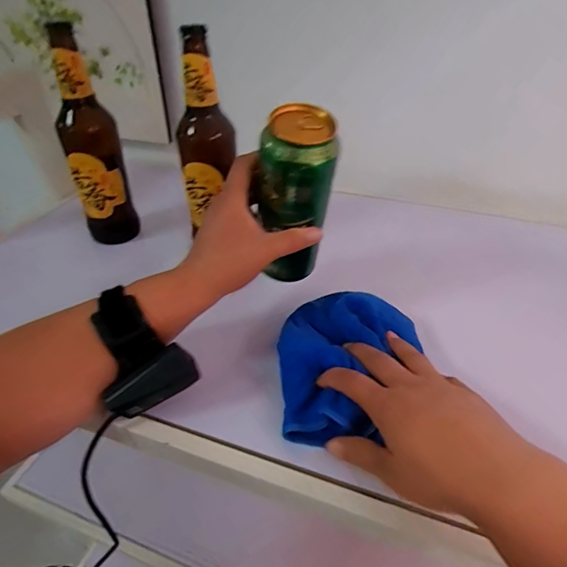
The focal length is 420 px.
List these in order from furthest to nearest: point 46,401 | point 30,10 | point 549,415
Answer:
1. point 30,10
2. point 549,415
3. point 46,401

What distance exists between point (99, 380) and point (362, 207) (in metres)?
0.424

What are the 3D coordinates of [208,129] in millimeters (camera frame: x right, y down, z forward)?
(-83, -170, 463)

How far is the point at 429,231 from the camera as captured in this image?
0.591m

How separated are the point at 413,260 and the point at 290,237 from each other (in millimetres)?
259

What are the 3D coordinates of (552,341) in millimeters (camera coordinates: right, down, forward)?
(312, 68, 485)

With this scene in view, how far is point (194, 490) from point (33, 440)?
16.46 inches

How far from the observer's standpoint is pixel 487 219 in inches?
23.87

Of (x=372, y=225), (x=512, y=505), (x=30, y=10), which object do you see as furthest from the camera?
(x=30, y=10)

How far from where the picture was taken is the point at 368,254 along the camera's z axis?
0.546 meters

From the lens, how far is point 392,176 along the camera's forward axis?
2.036 feet

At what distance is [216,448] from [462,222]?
0.469 meters

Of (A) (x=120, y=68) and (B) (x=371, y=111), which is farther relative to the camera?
(A) (x=120, y=68)

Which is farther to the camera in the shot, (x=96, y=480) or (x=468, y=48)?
(x=96, y=480)

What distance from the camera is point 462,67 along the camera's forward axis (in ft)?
1.709

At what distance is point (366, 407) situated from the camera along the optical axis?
0.298 meters

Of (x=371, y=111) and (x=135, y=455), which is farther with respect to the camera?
(x=135, y=455)

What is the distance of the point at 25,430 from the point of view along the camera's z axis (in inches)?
11.89

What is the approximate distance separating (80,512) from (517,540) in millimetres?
706

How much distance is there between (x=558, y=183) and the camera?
0.635m

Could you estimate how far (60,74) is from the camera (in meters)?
0.463

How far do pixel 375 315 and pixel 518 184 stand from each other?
0.431 meters

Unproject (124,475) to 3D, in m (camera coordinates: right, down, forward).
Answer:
(-0.243, 0.294, 0.640)
